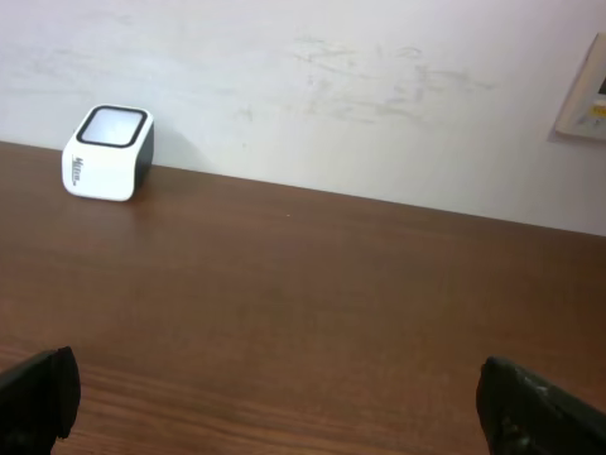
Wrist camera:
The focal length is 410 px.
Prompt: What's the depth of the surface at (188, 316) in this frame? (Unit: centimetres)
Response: 35.0 cm

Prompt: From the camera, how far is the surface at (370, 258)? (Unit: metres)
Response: 0.489 m

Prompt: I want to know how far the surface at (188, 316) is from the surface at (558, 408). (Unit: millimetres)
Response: 315 mm

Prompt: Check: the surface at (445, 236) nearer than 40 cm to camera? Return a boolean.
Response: false

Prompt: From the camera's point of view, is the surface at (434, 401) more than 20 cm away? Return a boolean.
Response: true

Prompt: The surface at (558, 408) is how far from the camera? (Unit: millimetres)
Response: 73 mm

